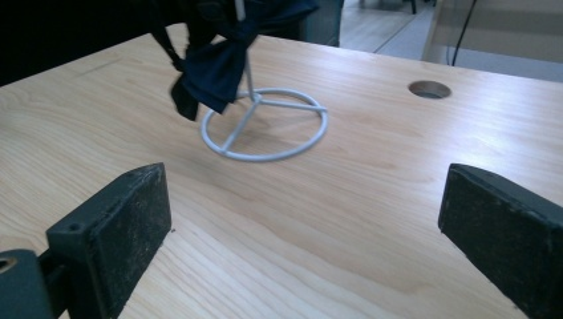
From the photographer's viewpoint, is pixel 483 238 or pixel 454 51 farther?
pixel 454 51

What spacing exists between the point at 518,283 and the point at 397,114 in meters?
0.27

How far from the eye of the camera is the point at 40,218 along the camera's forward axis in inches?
9.16

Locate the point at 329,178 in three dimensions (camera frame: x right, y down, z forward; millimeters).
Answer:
(42, 17, 248)

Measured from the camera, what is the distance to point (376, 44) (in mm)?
2233

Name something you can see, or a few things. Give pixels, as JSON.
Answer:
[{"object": "bow ties", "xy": [219, 60]}]

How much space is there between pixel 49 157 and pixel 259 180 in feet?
0.73

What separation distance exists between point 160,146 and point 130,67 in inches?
9.67

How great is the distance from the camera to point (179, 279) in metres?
0.19

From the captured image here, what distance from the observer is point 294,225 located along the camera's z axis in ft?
0.70

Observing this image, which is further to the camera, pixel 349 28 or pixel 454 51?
pixel 349 28

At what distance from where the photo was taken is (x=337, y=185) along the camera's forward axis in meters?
0.24

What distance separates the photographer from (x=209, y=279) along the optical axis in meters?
0.19

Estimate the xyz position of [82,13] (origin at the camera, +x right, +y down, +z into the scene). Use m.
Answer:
(-0.687, -0.504, 0.995)

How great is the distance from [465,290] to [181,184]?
22.2cm

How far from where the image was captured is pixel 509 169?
0.805 feet

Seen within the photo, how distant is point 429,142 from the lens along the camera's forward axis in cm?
27.6

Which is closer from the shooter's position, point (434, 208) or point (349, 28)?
point (434, 208)
